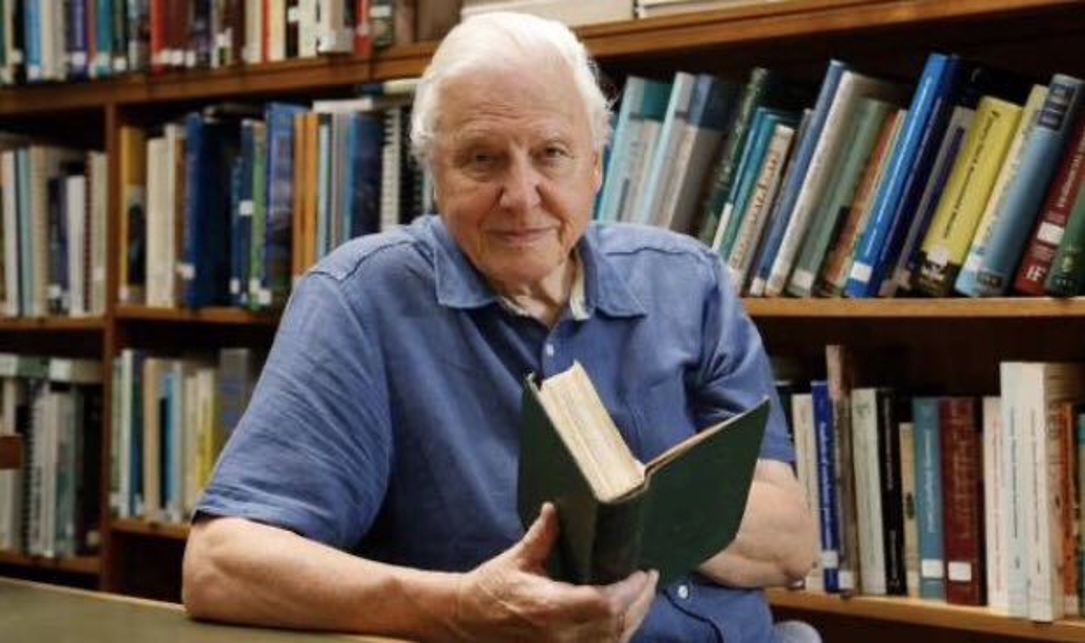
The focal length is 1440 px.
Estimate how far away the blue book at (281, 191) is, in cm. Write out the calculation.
Opposite edges: (285, 103), (268, 306)
Actual size ≈ 33.5 cm
Size in the image = √((285 - 268)² + (306 - 103)²) = 204 px
Depth = focal length × actual size / size in the image = 1440 × 33.5 / 204 = 236.5 cm
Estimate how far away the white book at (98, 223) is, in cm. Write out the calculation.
Opposite edges: (99, 152), (98, 314)
Actual size ≈ 30.3 cm
Size in the image = √((99 - 98)² + (314 - 152)²) = 162 px
Depth = focal length × actual size / size in the image = 1440 × 30.3 / 162 = 269.3 cm
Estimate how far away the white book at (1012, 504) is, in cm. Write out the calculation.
Opposite edges: (1007, 362), (1015, 616)
Actual size ≈ 31.2 cm
Size in the image = √((1015 - 1007)² + (616 - 362)²) = 254 px
Depth = focal length × actual size / size in the image = 1440 × 31.2 / 254 = 176.9 cm
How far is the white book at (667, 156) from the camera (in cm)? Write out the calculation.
Opposite edges: (689, 73), (644, 222)
Actual size ≈ 21.8 cm
Size in the image = √((689 - 644)² + (222 - 73)²) = 156 px
Depth = focal length × actual size / size in the image = 1440 × 21.8 / 156 = 201.2 cm
